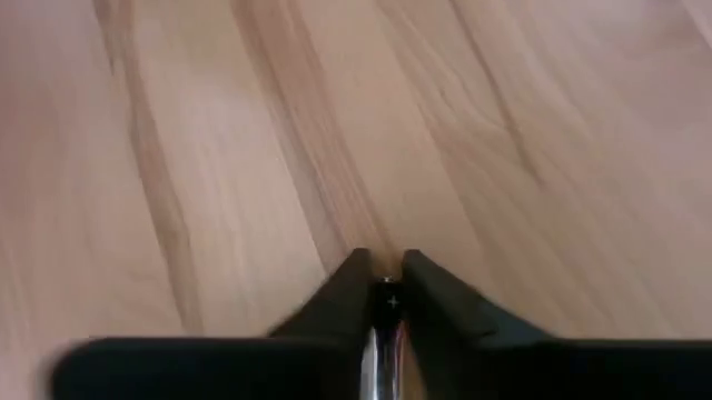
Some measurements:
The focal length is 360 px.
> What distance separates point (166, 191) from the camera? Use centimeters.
Estimated at 10.5 cm.
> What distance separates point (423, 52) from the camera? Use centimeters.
Estimated at 10.4 cm.
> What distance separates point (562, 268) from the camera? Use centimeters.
Estimated at 9.3 cm.
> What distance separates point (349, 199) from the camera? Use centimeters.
Estimated at 10.0 cm.
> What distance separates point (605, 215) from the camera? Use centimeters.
Estimated at 9.4 cm.
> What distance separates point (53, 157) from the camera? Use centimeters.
Estimated at 10.9 cm.
